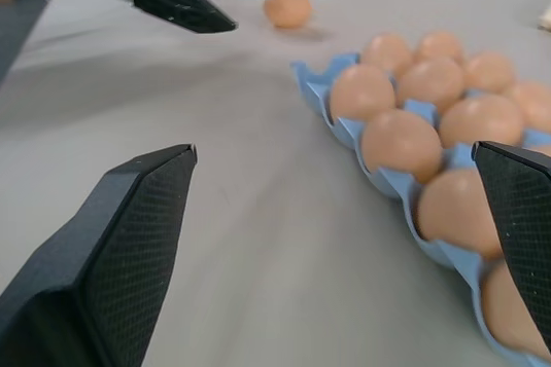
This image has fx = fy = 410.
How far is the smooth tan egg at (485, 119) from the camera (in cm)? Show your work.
Physical size ≈ 4.3 cm
Endpoints: (441, 122), (522, 118)
Apparent size = √((522 − 441)² + (122 − 118)²) = 81 px
Depth = focal length × physical size / apparent size = 410 × 4.3 / 81 = 21.8 cm
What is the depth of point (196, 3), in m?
0.300
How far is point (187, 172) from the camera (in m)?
0.095
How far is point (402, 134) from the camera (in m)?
0.205
